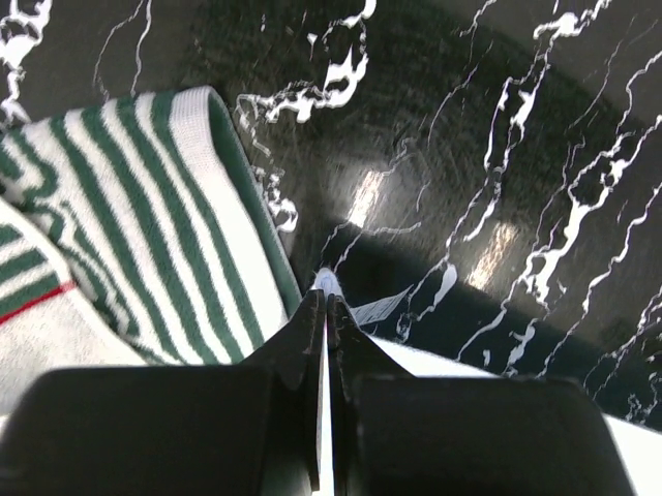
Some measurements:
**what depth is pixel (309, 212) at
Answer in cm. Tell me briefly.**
21.3 cm, roughly.

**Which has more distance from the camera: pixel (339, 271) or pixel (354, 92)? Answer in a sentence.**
It would be pixel (339, 271).

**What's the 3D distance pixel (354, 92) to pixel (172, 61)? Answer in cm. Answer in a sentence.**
It's about 8.4 cm.

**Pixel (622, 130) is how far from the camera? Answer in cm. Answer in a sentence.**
It's 20.6 cm away.

